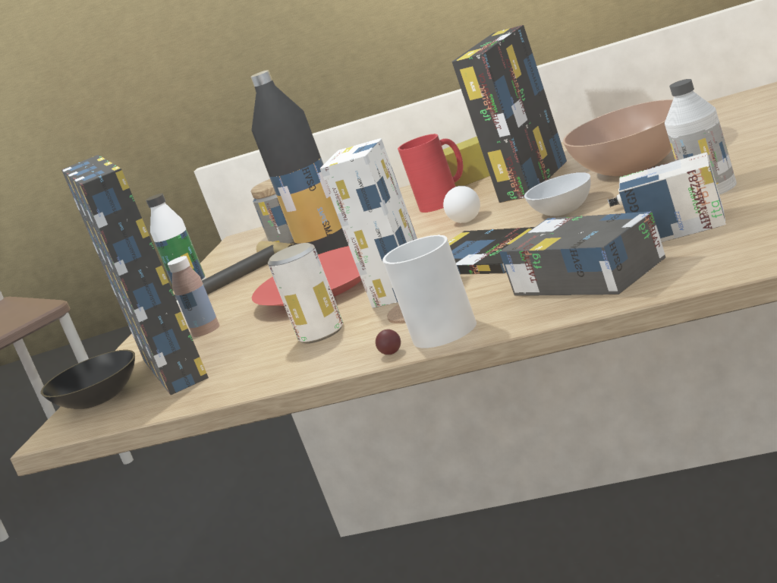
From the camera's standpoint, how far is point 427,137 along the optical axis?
2.33 meters

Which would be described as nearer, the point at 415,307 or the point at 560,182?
the point at 415,307

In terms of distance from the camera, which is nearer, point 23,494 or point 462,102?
point 462,102

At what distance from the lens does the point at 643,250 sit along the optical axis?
66.34 inches

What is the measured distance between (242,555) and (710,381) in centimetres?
104.2

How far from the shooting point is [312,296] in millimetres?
1854

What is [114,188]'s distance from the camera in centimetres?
180.5

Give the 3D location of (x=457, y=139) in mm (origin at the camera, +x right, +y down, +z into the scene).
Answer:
(121, -269, 2482)

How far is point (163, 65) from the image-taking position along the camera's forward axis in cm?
466.8

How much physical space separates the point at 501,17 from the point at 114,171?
9.590ft

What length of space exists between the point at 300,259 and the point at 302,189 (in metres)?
0.38

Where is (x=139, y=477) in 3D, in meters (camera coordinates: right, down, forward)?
(-0.628, 0.471, 3.549)

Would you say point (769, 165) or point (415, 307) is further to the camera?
point (769, 165)

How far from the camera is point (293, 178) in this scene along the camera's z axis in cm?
219.4

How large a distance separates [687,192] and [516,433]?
3.340ft

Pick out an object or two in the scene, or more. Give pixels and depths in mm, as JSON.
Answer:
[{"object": "bottle", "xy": [193, 297], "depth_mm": 2073}, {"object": "ball", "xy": [388, 341], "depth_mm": 1712}]

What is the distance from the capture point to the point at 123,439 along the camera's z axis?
1.81 m

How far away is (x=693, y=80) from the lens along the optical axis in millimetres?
2351
